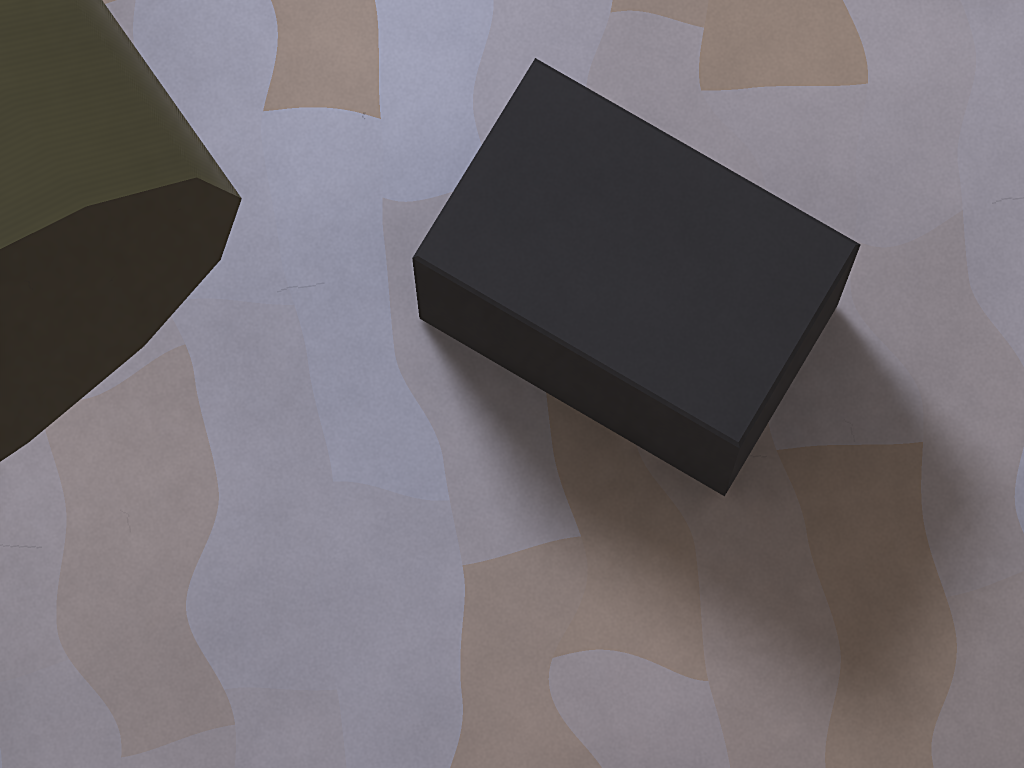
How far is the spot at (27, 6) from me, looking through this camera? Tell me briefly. 39.0 cm.
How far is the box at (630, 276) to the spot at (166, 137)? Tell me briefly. Somewhere around 38.1 cm.
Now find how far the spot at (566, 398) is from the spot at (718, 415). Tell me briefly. I'd say 6.1 cm.
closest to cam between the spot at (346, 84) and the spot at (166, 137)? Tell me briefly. The spot at (166, 137), I think.
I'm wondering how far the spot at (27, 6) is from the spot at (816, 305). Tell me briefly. Estimated: 39.4 cm.
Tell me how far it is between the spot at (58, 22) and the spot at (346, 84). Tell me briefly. Somewhere around 44.7 cm.
